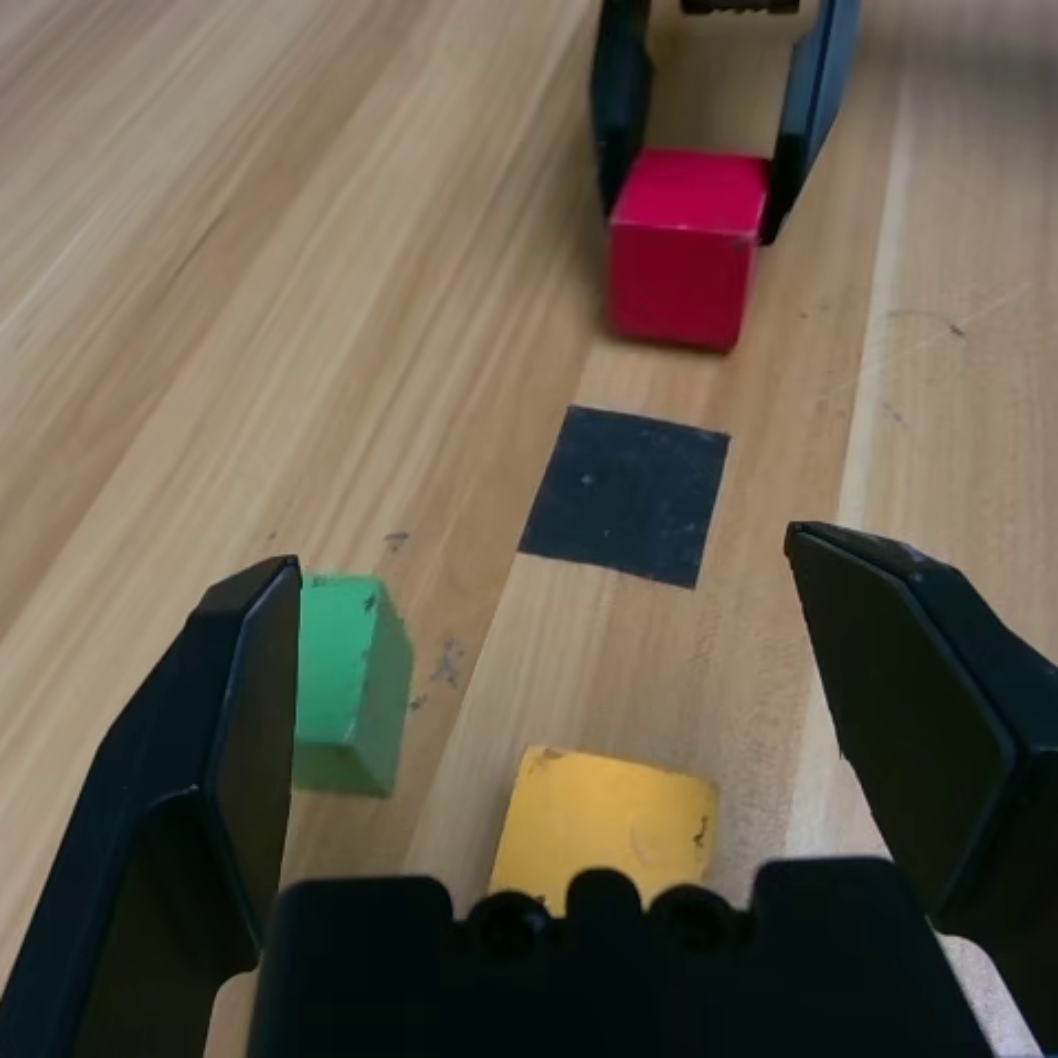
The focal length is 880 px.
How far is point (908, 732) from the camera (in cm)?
9.2
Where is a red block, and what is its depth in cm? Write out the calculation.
Pixel: (688, 215)
Opposite edges: (666, 340), (698, 153)
Apparent size = √((698 - 666)² + (340 - 153)²) = 190 px
Physical size ≈ 5.5 cm
Depth = focal length · physical size / apparent size = 880 · 5.5 / 190 = 25.5 cm
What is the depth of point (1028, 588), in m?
0.22
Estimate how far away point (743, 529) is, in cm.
24.0
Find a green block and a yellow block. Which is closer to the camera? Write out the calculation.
Green block: at (354, 652), depth ≈ 19.2 cm
Yellow block: at (584, 811), depth ≈ 16.8 cm
Depths: 16.8 < 19.2
Answer: yellow block
